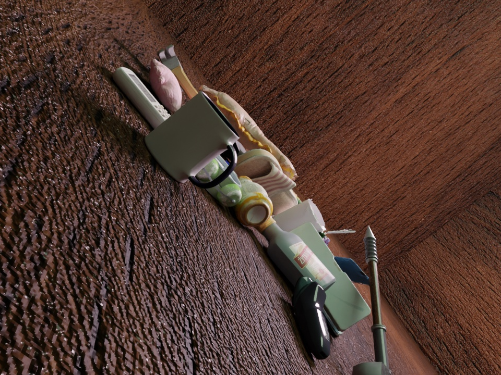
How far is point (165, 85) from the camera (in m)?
0.897
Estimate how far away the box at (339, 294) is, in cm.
87.2
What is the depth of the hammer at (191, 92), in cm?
97.5
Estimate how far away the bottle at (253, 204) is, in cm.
81.8
